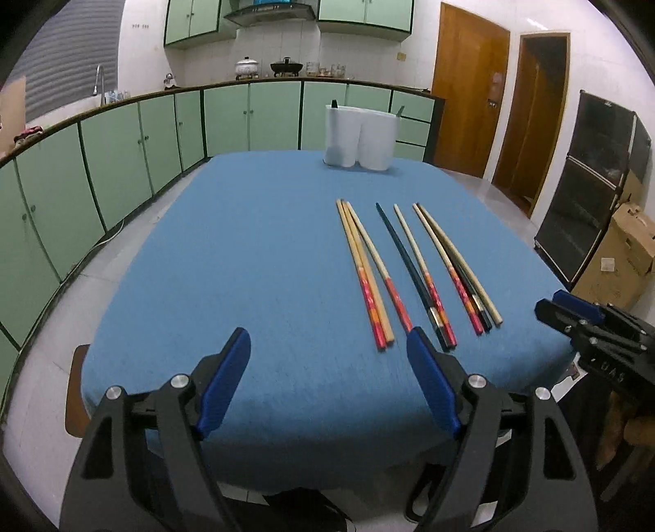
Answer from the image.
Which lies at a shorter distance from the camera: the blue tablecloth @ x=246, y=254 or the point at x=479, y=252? blue tablecloth @ x=246, y=254
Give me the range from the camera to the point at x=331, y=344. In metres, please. 0.176
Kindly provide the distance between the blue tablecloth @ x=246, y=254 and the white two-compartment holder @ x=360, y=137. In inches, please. 14.0
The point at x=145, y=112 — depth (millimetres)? 1061
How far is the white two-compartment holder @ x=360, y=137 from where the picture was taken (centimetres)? 45.4
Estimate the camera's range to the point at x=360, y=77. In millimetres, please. 1967
